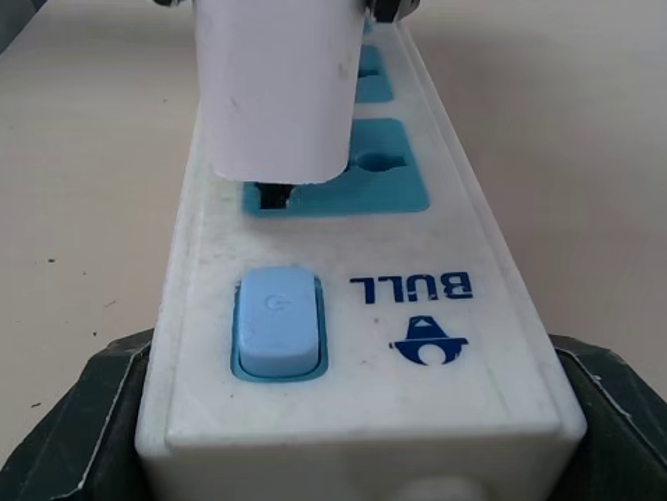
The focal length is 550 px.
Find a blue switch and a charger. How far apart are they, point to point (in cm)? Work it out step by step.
Blue switch: at (276, 323), depth ≈ 7.3 cm
Charger: at (275, 70), depth ≈ 7.4 cm
Gap in the image plane ≈ 3.4 cm
Depth gap = 7.4 - 7.3 = 0.1 cm
Total distance = √(gap in the image plane² + depth gap²) = √(3.4² + 0.1²) = 3.4 cm
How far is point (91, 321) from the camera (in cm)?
12.6
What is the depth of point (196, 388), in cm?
7.0
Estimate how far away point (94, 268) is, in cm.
13.8
